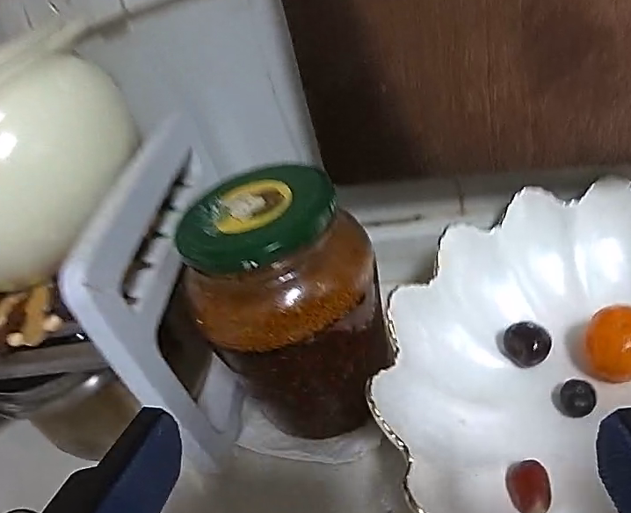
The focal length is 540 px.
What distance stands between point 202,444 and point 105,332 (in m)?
0.094

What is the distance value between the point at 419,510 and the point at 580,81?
240 millimetres

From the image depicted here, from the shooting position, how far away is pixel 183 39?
0.332 m

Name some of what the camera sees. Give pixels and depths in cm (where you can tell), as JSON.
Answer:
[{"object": "blueberry", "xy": [573, 397], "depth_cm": 26.1}, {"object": "green-lidded jar", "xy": [290, 307], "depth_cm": 24.8}, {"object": "grey rack", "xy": [132, 281]}, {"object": "cream teapot", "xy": [18, 176], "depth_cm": 24.8}]

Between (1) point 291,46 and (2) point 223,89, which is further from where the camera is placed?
(2) point 223,89

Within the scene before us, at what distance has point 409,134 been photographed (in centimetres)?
31.3

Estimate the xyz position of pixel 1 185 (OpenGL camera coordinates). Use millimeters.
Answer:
(-164, 36, -244)

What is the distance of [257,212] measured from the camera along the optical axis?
256 millimetres

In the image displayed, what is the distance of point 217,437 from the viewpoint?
0.977 ft

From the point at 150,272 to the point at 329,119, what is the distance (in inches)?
5.46

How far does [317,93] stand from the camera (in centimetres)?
31.0

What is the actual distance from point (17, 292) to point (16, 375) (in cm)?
5.8

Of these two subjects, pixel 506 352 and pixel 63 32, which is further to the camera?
pixel 506 352

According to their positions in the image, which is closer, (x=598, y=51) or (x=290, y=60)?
(x=598, y=51)

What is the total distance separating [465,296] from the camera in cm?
31.3

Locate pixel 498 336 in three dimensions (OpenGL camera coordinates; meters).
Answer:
(0.111, -0.049, -0.312)

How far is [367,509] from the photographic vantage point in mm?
270

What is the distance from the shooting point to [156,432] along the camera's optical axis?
102mm
